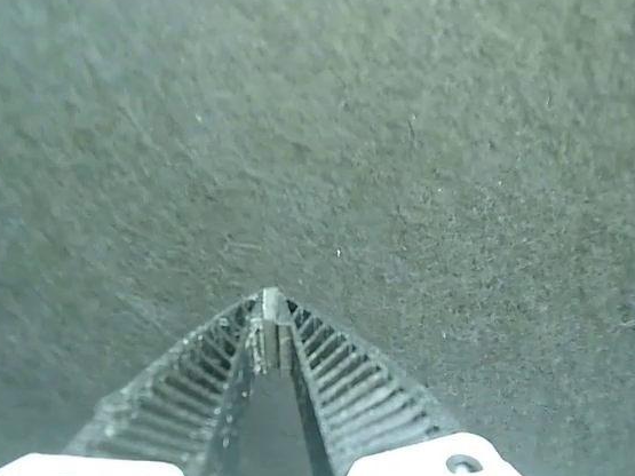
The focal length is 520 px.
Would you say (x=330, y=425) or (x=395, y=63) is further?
(x=395, y=63)

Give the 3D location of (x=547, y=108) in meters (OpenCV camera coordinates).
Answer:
(0.069, -0.039, 0.155)

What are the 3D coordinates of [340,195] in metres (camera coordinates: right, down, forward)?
(0.007, -0.013, 0.152)

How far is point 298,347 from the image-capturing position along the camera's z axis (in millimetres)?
109

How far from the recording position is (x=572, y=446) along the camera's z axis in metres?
0.151

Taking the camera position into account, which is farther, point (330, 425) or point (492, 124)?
point (492, 124)

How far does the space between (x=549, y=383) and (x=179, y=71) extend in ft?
0.462

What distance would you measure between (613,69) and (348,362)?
4.90 inches

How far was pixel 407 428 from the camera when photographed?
86 mm

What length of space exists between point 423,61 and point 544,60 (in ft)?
0.119

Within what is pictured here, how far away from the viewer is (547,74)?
15.6cm

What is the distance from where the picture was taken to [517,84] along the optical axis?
0.155m

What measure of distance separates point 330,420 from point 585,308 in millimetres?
101

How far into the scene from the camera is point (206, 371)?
0.100 m

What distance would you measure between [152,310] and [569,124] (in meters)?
0.134

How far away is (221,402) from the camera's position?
0.092 m

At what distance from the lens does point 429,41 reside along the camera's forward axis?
0.506 ft

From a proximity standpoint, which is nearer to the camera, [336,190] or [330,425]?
[330,425]

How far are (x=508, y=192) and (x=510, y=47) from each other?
44mm

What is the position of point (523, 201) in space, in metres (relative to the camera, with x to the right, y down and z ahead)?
(0.061, -0.011, 0.154)

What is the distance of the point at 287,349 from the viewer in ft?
0.392
